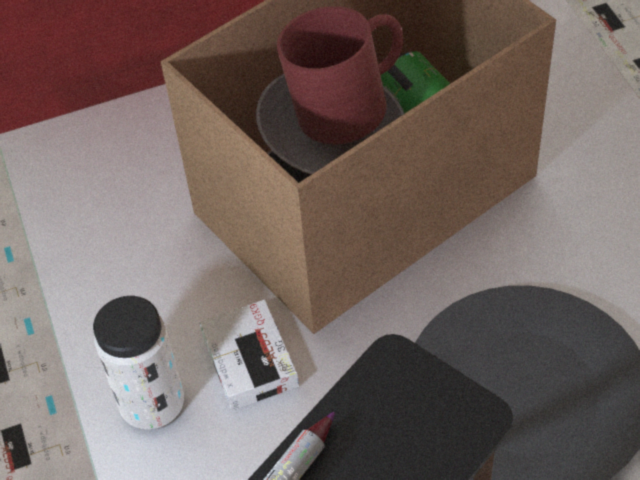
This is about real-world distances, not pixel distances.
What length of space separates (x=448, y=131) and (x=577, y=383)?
10.27 inches

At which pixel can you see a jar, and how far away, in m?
[138,362], 1.051 m

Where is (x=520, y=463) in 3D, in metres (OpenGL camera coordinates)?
(0.177, -0.197, -1.096)

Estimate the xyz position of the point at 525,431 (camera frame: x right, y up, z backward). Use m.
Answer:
(0.185, -0.172, -1.119)

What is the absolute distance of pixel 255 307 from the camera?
1190mm

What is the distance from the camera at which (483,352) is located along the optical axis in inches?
46.13

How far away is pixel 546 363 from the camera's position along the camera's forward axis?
1.161 meters

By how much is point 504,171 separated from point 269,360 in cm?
30.9

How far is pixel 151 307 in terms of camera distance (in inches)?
41.75

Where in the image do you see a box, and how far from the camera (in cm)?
[249, 354], 115.8 cm

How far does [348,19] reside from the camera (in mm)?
1141

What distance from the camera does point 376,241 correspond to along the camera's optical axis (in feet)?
3.826

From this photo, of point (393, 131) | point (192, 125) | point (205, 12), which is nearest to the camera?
point (393, 131)

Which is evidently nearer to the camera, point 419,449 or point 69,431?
point 419,449

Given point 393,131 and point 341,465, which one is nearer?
point 341,465

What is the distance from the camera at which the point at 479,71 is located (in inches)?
43.18

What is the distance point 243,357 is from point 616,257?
0.385 metres

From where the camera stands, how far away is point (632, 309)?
3.925 ft

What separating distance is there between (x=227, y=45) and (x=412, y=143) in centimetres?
20.4
